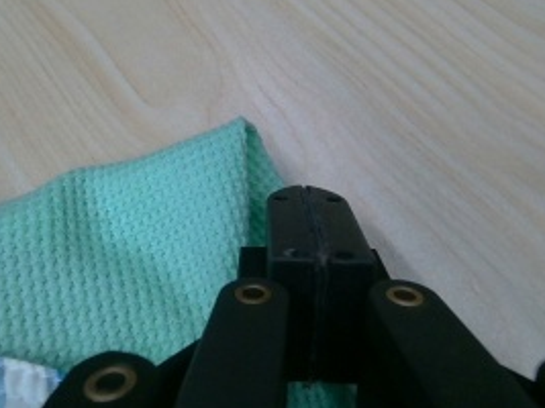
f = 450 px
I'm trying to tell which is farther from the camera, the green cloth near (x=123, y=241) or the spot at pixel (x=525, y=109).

the spot at pixel (x=525, y=109)

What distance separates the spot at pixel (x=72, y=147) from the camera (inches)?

5.2 in

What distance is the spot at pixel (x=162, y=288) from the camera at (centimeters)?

9.2 cm

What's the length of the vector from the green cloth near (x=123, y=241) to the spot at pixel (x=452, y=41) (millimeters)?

117 mm

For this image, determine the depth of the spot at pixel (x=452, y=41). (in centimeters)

14.1 cm

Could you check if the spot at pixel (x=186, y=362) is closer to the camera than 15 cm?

yes

